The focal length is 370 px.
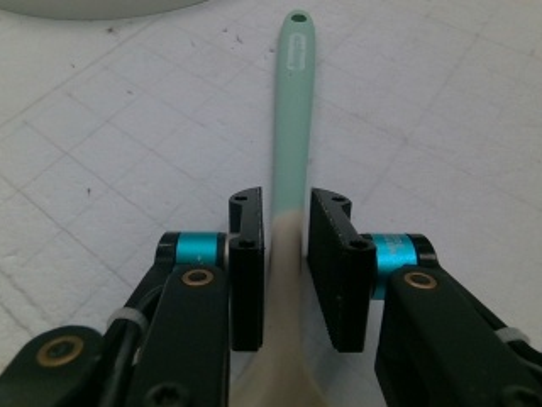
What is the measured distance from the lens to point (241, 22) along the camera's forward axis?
0.170 meters

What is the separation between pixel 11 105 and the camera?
0.136m

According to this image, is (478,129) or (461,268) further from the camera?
(478,129)

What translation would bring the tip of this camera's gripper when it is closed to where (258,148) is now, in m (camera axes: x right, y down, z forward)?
(-0.008, -0.027, 0.018)

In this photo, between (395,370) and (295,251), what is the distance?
0.038 meters

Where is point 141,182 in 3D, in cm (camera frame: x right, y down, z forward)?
(-4.4, -0.7, 12.1)

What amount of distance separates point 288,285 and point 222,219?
0.034 metres

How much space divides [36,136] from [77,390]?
11.4 cm

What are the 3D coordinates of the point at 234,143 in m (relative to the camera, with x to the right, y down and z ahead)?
(-0.013, -0.022, 0.132)

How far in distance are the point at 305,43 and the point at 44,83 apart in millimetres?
110

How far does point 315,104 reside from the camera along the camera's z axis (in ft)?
0.475

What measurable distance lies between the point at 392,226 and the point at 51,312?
0.338ft

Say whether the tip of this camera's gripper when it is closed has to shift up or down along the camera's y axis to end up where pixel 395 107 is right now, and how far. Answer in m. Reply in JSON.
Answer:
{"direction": "up", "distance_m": 0.045}

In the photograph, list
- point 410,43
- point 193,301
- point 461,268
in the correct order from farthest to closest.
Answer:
point 410,43
point 461,268
point 193,301

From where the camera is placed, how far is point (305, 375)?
8.2 cm

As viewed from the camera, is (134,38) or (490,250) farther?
(134,38)

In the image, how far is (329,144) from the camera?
0.134m

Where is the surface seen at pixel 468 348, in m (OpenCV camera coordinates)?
(0.027, 0.020, 0.052)

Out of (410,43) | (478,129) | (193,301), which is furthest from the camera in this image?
(410,43)

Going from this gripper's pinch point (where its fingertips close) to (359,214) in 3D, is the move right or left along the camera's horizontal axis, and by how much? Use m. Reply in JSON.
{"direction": "right", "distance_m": 0.025}

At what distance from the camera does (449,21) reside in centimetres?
17.8

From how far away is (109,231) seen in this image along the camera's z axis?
0.365 ft

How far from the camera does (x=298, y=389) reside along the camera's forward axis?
81 mm

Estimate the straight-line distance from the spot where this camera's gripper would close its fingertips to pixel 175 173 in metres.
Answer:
0.041

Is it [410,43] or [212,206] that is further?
[410,43]

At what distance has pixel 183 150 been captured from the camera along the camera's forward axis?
12.9 centimetres
